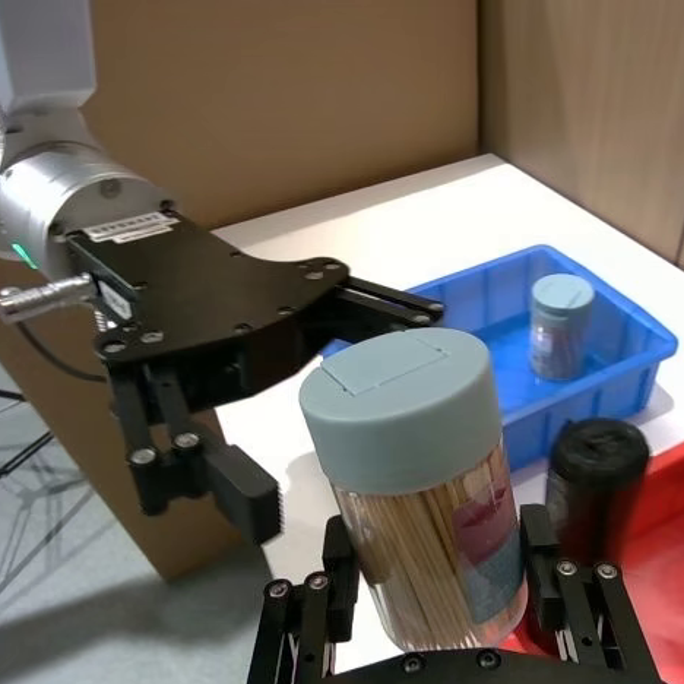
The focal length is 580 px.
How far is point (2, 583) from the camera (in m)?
1.090
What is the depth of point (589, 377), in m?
0.412
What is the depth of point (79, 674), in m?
0.954
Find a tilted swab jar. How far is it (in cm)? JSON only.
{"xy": [414, 484], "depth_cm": 12.3}
